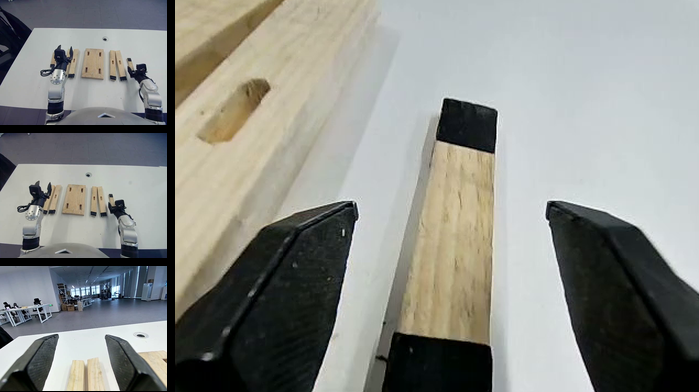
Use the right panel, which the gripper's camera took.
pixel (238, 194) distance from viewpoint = 90 millimetres
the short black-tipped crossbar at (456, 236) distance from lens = 107 millimetres
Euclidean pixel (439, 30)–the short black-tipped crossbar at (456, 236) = 146 millimetres
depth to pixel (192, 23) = 130 millimetres
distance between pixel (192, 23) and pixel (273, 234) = 109 millimetres
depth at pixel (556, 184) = 147 millimetres
